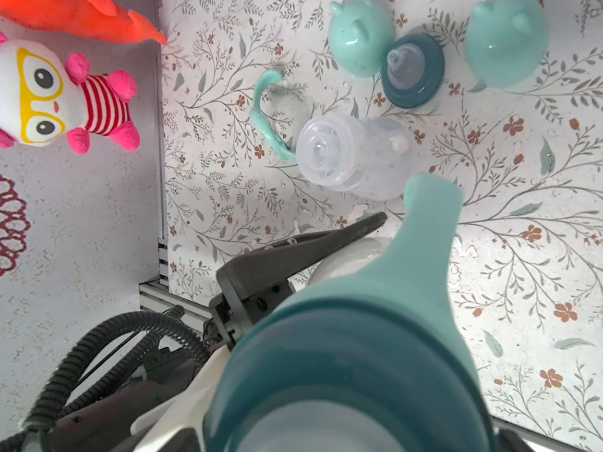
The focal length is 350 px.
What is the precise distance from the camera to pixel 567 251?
0.287m

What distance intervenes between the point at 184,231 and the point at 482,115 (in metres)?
0.506

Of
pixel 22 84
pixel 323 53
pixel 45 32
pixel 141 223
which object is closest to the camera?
pixel 323 53

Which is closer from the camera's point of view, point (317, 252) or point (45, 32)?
point (317, 252)

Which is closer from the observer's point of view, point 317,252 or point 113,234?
point 317,252

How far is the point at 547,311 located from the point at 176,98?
0.610 m

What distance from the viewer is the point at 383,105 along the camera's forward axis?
396mm

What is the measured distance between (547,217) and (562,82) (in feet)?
0.360

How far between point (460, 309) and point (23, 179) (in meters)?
0.661

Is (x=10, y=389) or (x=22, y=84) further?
(x=10, y=389)

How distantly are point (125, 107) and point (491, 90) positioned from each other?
1.803 feet

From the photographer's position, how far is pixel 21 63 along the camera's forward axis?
0.500 meters

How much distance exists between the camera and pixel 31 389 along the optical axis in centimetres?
63.7

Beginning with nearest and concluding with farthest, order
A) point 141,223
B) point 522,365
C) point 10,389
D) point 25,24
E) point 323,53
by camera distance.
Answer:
point 522,365 → point 323,53 → point 25,24 → point 10,389 → point 141,223

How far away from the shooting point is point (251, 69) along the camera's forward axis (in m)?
0.518

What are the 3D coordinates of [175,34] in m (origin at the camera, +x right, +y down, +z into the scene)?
(-0.197, -0.285, 0.620)

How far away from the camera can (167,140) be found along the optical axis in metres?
0.654

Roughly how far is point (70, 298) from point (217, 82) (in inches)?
17.36

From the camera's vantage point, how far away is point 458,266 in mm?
350

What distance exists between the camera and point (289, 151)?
43.8 cm

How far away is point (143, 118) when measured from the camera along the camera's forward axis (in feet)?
2.196

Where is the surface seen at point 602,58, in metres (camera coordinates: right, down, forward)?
(0.249, -0.129, 0.267)

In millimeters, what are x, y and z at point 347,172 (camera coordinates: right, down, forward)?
(38, -38, 278)
